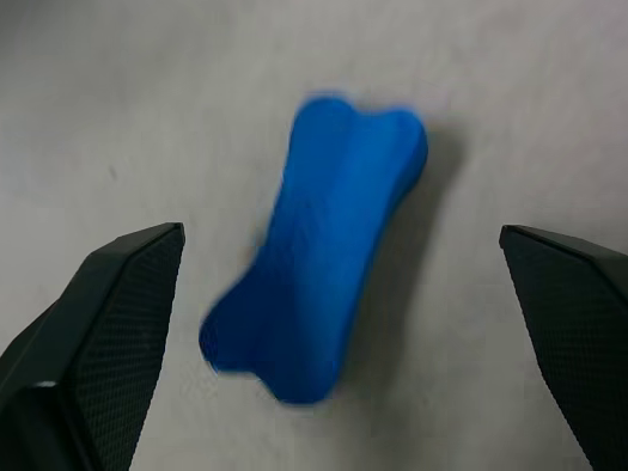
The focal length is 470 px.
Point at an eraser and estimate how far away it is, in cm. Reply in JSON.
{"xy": [318, 243], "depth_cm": 10.6}
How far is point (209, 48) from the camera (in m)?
0.15
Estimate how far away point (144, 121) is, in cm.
14.5
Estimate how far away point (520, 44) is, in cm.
12.3
